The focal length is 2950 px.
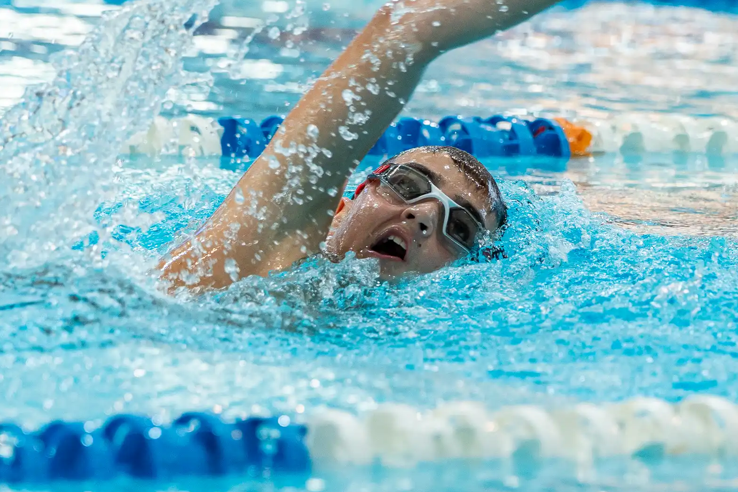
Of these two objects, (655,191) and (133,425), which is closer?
(133,425)

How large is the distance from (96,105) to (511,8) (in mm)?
1007

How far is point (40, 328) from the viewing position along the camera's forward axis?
183 inches

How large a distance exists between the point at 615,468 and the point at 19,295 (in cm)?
113

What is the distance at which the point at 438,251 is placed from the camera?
5.13 meters

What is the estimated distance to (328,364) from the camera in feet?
15.3

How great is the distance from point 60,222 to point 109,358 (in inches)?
20.1

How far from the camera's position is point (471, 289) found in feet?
17.5

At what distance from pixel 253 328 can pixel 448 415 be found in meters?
0.64

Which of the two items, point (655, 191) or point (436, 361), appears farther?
point (655, 191)

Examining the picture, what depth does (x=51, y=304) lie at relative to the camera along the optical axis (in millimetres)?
4741

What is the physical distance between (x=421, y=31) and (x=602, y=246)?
169cm

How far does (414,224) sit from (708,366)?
0.57m

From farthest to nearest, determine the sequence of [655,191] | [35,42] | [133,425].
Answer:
[35,42] > [655,191] > [133,425]

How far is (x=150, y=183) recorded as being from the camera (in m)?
7.07

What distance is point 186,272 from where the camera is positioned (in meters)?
4.89

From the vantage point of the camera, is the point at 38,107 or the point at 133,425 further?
the point at 38,107

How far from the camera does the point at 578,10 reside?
36.8 feet

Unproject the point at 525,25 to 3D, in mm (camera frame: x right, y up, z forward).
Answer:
(572, 804, 10738)

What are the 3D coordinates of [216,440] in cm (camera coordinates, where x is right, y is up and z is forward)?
(-21, -26, 402)

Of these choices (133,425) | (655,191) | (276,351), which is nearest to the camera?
(133,425)

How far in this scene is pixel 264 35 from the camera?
32.7ft

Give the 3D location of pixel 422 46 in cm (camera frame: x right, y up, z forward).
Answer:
(8, 30, 446)
